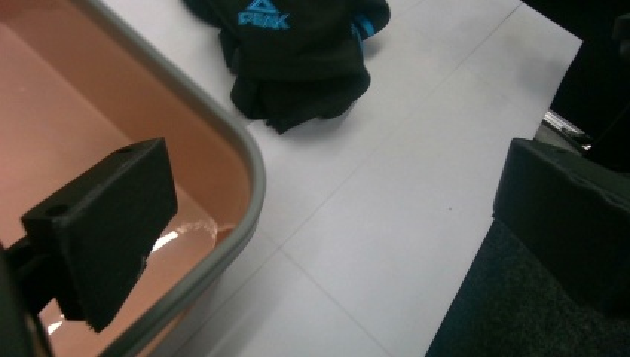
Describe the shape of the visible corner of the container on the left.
Rounded
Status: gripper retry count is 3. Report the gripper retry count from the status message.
The gripper retry count is 3.
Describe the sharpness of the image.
Slightly blurry and grainy
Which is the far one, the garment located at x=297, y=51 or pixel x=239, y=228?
the garment located at x=297, y=51
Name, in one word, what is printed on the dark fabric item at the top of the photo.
Logo
